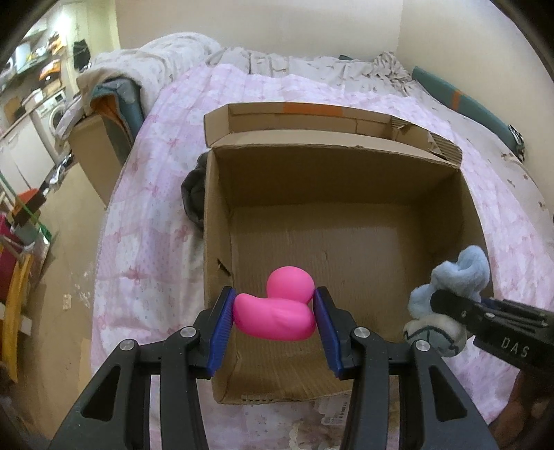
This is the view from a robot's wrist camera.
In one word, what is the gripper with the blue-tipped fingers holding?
Toy
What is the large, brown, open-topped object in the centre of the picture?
A cardboard box
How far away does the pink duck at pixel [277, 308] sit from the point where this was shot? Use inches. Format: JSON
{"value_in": 4.1}
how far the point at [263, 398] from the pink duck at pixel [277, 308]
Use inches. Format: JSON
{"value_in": 2.5}
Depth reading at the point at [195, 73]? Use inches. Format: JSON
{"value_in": 19.9}
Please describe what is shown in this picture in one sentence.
A gripper with blue-tipped black fingers holds a pink toy over an open cardboard box on a cloth-covered surface, while another black gripper at the right holds a soft, pale blue and white item.
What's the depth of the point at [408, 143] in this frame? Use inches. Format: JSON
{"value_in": 10.8}
